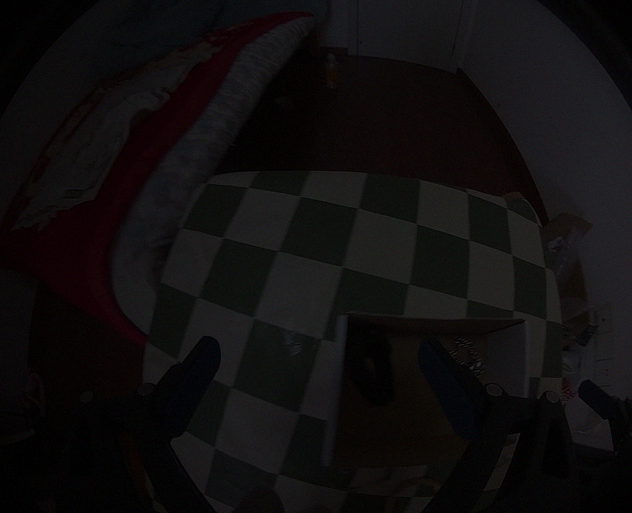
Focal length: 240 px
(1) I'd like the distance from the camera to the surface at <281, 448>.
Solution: 0.197 metres
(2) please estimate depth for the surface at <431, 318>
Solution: 0.170 metres
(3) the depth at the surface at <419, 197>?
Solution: 0.297 metres
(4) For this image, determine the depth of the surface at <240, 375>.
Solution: 0.228 metres
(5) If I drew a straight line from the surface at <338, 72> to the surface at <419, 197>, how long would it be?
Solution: 1.586 metres
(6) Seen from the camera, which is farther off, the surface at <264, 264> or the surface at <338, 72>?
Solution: the surface at <338, 72>
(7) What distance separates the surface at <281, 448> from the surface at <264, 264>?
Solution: 0.205 metres
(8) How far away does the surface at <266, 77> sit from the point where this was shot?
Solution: 0.534 metres
